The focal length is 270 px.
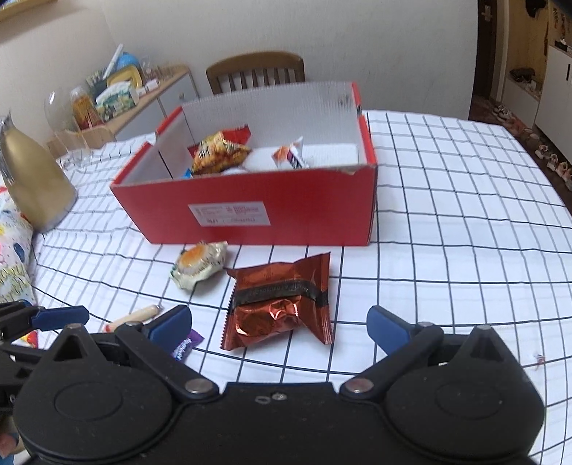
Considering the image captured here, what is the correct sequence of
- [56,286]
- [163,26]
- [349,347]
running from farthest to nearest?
[163,26]
[56,286]
[349,347]

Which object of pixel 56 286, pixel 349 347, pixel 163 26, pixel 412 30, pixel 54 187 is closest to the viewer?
pixel 349 347

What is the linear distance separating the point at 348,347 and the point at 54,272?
0.472 m

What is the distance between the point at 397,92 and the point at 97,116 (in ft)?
3.790

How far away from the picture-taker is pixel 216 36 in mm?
888

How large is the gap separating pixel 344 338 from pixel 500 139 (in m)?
0.483

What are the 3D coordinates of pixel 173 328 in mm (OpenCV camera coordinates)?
(-48, 40, 103)

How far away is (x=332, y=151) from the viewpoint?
0.397 meters

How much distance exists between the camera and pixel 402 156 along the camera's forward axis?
1.218 ft

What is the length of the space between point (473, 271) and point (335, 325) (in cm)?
15.9

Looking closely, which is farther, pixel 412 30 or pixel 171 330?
pixel 412 30

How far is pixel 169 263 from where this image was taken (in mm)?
306

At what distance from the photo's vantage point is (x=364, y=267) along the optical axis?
26.1 centimetres

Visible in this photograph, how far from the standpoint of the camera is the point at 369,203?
0.227m

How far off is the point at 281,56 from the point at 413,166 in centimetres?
79.7

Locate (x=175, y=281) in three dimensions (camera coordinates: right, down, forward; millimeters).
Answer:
(-115, 50, 263)

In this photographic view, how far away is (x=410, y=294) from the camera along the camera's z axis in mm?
233

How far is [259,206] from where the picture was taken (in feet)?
0.812

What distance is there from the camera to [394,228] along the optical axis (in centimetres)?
28.7

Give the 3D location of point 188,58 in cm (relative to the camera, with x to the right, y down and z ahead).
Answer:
(-42.5, -77.9, 96.4)

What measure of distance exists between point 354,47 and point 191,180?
1.017 meters

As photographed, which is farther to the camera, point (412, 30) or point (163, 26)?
point (163, 26)

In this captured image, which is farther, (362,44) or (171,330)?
(362,44)
